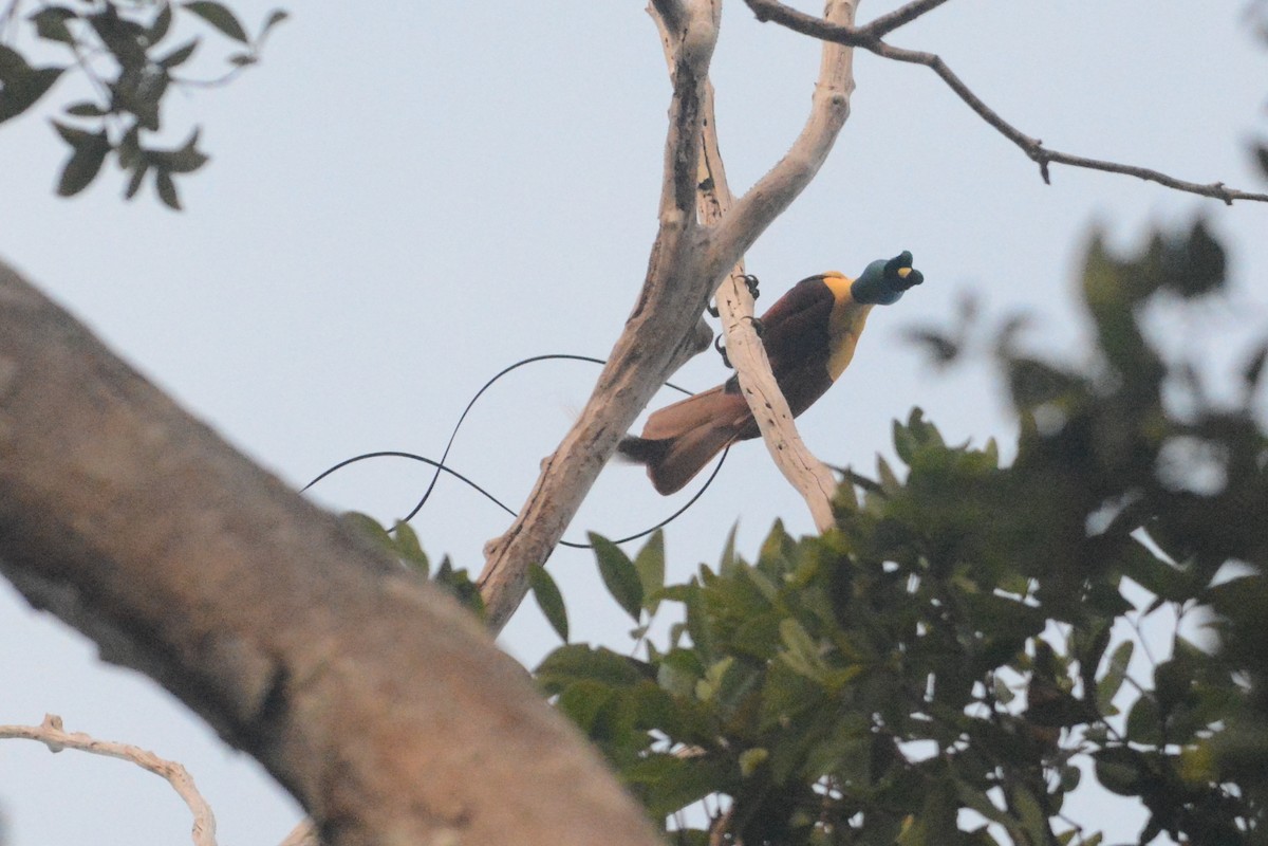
### What depth does the camera see the bird at 794,362 at (cm)? Return JSON.
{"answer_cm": 163.4}

### What depth does the camera see the spot at pixel 237,566 at (cm)? Return JSON.
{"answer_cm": 62.5}

### What depth does the camera see the spot at pixel 585,663 at (cm)? Return JSON.
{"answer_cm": 80.3}

### What depth does the camera see the spot at pixel 533,528 at (cm)? Return JSON.
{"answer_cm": 112.1}

### What depth does the camera see the spot at pixel 1134,428 at (cm)? Return JSON.
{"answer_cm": 64.7}

